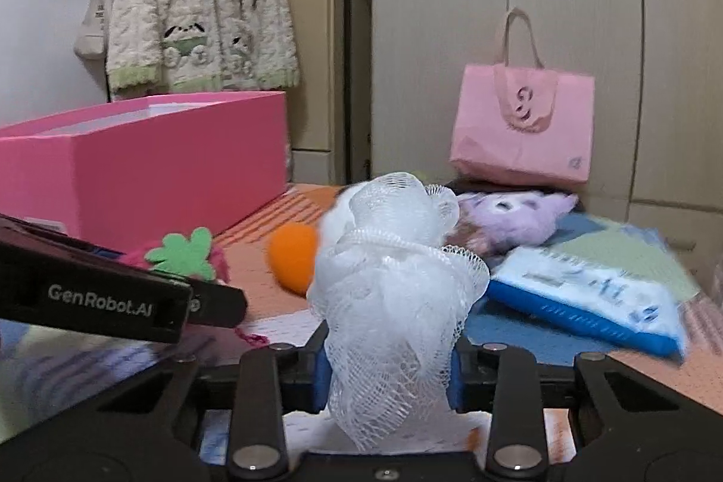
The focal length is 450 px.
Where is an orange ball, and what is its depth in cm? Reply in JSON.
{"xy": [290, 249], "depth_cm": 26.3}
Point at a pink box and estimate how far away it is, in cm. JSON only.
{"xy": [128, 174], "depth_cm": 24.4}
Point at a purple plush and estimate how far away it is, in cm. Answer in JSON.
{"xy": [511, 219], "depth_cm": 30.5}
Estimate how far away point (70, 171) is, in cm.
19.9
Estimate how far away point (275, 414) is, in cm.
6.9
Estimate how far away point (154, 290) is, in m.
0.115
